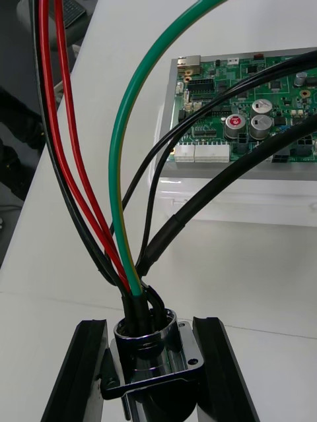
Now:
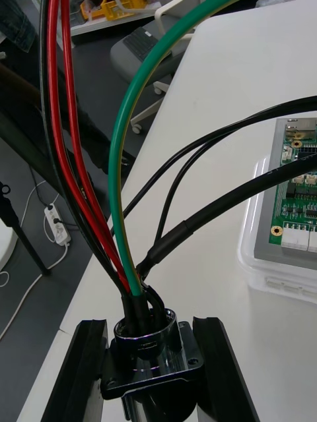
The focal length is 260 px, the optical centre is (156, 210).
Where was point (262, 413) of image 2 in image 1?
[183, 312]
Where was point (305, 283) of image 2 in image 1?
hidden
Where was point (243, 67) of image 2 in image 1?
[152, 22]
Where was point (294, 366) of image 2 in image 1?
[205, 271]
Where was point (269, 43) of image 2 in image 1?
out of view
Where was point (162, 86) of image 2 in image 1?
hidden
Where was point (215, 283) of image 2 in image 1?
[139, 220]
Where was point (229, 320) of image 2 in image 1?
hidden
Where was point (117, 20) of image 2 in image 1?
out of view
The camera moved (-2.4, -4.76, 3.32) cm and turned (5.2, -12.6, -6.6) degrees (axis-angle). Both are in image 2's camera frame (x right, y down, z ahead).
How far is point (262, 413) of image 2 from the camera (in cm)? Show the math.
Match in image 1: (183, 312)
Lens distortion: too large to triangulate
Estimated depth ≈ 26.8 cm
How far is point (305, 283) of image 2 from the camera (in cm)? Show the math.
Match in image 1: hidden, so can't triangulate
Estimated depth ≈ 23.0 cm
